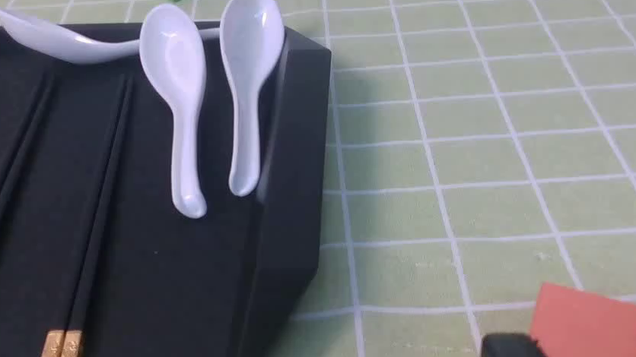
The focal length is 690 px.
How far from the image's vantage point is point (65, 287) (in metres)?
0.314

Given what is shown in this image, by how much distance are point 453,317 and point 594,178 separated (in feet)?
0.381

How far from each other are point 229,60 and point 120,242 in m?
0.120

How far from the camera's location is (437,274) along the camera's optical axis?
1.019 ft

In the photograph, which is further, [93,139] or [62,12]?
[62,12]

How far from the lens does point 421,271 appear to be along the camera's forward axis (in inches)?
12.29

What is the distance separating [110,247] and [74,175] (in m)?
0.063

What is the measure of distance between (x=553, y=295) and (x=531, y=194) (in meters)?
0.102

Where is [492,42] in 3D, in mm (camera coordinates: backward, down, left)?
(-460, -89, -114)

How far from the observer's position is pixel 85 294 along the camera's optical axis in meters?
0.309

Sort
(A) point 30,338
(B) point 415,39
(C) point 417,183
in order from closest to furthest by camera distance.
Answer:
(A) point 30,338
(C) point 417,183
(B) point 415,39

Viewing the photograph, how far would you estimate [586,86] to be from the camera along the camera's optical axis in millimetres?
412

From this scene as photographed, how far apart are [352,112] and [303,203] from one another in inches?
4.43

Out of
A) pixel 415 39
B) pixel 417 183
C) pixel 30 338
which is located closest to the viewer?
pixel 30 338

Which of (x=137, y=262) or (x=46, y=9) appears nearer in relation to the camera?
(x=137, y=262)

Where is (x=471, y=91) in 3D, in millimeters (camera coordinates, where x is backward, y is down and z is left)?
(-419, -52, -92)

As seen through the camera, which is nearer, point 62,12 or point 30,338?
point 30,338

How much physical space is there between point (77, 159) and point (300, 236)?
0.156 m

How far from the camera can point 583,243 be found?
12.47 inches

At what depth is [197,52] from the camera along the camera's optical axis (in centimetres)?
39.5

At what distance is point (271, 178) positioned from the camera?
33.3cm

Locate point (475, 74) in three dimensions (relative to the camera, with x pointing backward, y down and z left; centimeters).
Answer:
(-43.3, -6.4, -9.7)

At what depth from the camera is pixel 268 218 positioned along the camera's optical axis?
1.023ft
